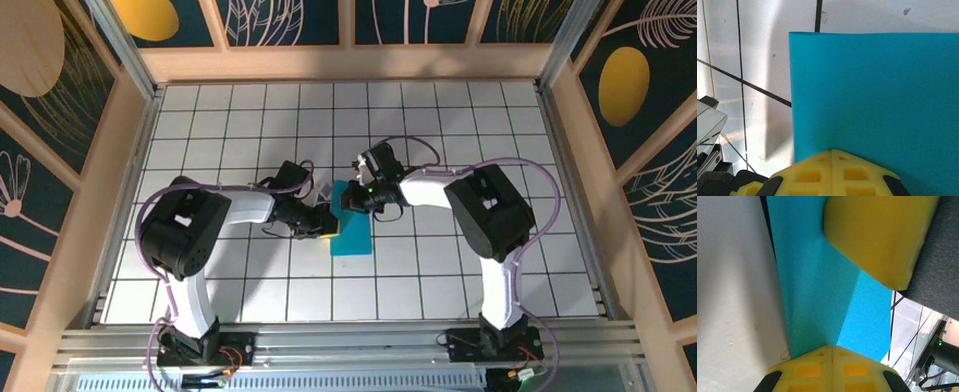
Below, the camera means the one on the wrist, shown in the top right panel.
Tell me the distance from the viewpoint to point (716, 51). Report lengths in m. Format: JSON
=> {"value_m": 0.195}
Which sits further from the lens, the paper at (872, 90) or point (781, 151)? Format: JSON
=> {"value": "point (781, 151)"}
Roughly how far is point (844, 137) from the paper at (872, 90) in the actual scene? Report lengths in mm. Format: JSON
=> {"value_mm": 29}
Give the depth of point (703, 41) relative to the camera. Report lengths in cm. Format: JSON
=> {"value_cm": 22.4}
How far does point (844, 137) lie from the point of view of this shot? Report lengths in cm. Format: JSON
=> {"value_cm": 8.2}
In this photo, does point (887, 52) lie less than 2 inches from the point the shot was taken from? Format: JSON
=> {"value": false}
